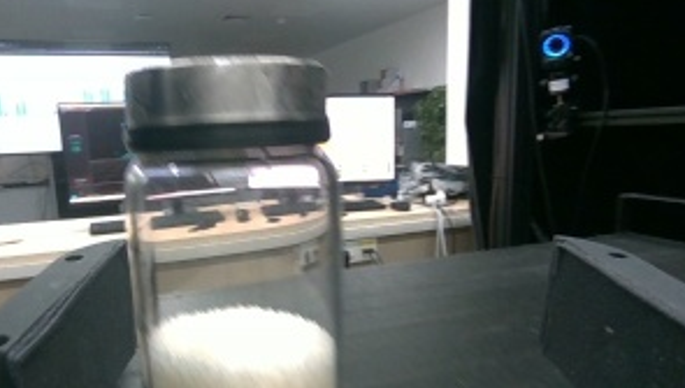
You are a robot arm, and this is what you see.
The camera is separated from point x=110, y=73 by 11.2ft.
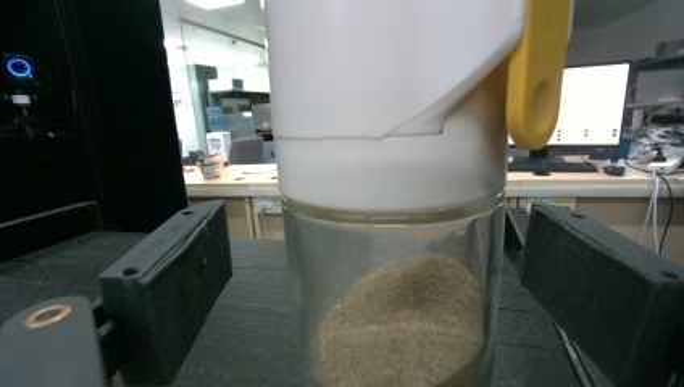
The camera is separated from point x=268, y=157 by 15.5ft.
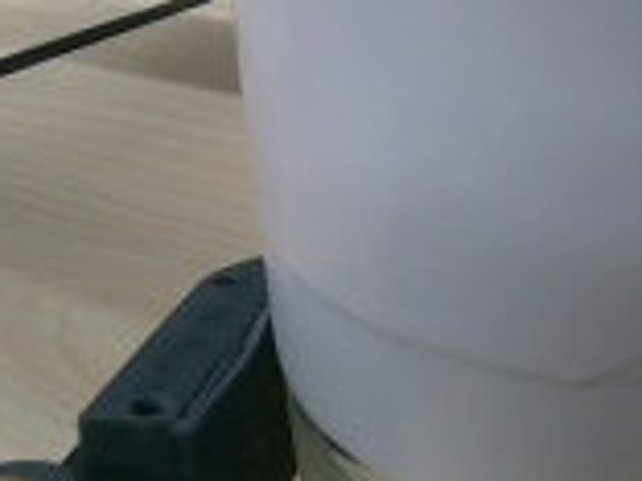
The camera is separated from point x=327, y=158 by 0.2ft.
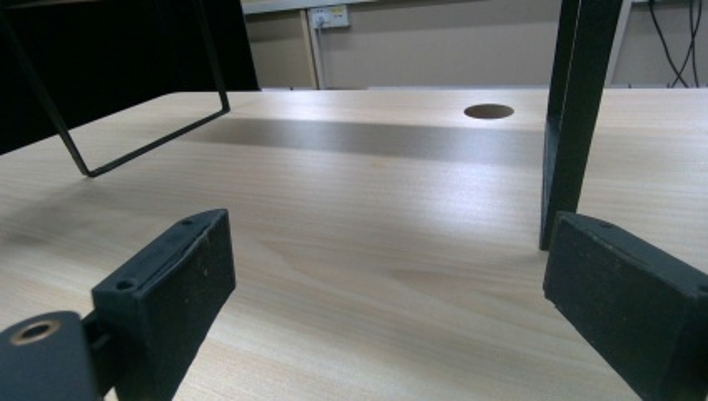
The camera is separated from point x=259, y=22 by 5.1ft.
